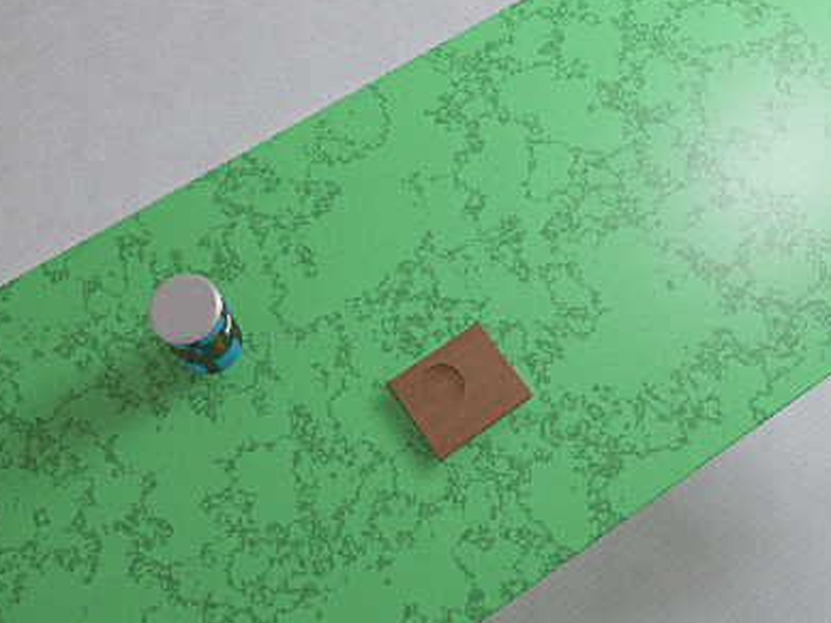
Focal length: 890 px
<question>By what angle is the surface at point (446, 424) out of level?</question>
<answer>About 0 degrees</answer>
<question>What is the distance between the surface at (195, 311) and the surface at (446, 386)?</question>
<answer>About 25.6 cm</answer>
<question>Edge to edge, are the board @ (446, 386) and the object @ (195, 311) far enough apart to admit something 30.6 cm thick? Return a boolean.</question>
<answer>False</answer>
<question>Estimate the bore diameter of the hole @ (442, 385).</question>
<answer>About 4.4 cm</answer>
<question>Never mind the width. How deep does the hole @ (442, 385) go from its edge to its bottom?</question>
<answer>About 0.6 cm</answer>
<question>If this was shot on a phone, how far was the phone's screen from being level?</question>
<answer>About 18 degrees</answer>
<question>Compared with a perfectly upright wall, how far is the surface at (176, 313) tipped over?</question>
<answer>About 90 degrees</answer>
